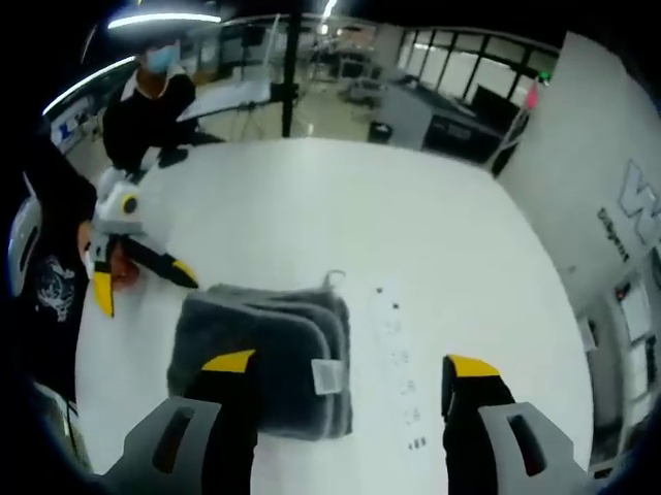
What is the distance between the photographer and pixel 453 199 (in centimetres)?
50.2

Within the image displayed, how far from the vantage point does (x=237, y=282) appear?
285mm

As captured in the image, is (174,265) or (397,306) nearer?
(174,265)

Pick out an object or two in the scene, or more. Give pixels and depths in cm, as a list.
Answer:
- folded towel [263, 345]: 18.9 cm
- desk [341, 216]: 39.2 cm

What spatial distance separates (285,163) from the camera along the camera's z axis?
468mm

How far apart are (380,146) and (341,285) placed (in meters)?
0.487

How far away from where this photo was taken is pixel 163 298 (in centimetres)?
24.2

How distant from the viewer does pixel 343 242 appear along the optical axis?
1.172ft

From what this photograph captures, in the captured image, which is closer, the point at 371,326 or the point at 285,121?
the point at 371,326

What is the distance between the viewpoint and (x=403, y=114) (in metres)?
1.918

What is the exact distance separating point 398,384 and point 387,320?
3.58 inches

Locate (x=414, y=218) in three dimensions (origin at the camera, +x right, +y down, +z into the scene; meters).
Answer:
(0.141, -0.080, 0.426)

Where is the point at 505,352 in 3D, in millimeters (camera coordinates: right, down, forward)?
(280, 166, 280)

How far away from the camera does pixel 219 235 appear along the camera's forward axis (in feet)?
1.063

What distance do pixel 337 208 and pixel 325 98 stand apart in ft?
12.355

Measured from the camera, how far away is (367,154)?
553 millimetres

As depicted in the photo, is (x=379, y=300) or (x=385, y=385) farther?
(x=379, y=300)

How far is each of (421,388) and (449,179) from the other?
55.4 centimetres
